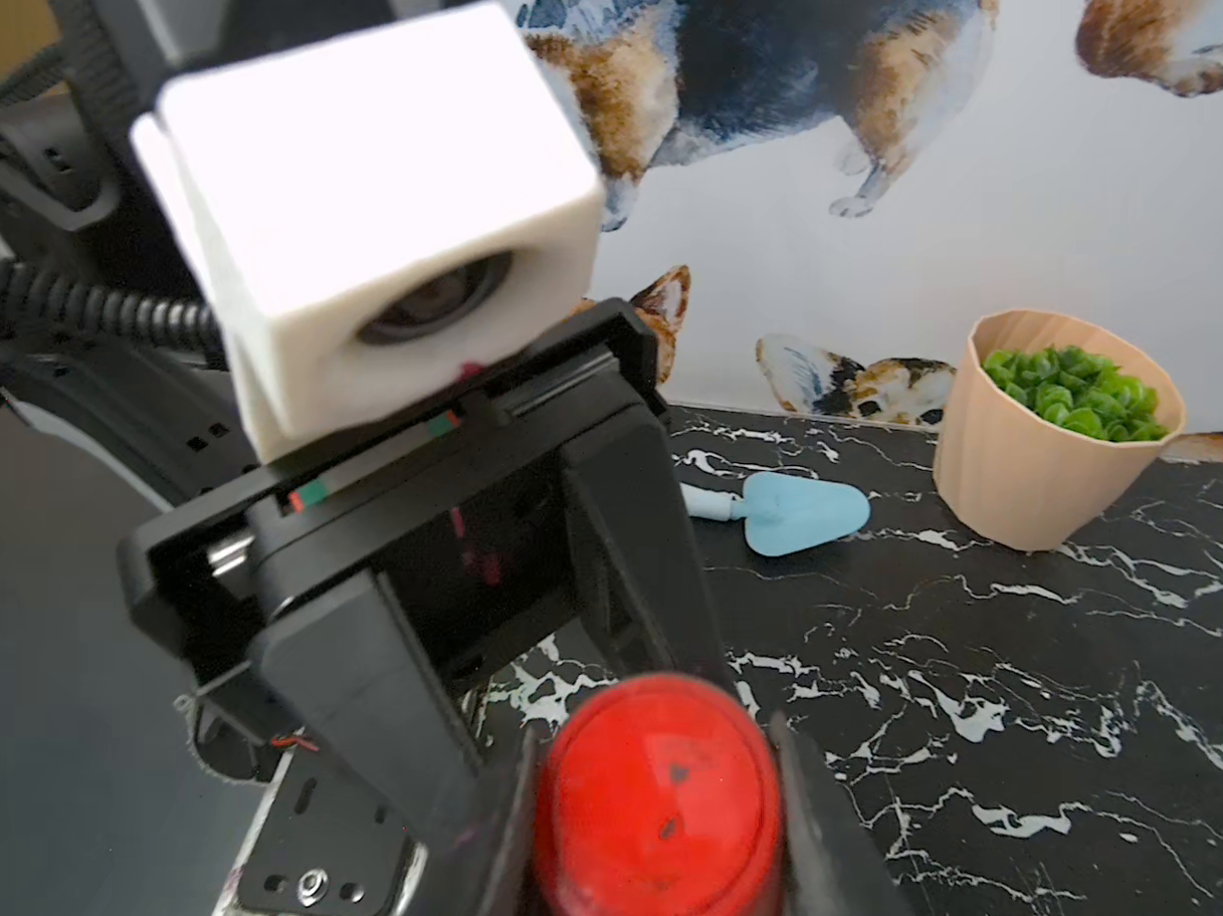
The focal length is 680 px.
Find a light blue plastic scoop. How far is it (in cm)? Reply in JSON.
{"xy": [794, 511], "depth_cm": 48.1}
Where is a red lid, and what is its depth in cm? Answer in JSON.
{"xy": [660, 817], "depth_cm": 8.1}
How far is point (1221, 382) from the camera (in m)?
0.581
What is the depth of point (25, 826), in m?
0.323
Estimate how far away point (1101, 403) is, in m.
0.417
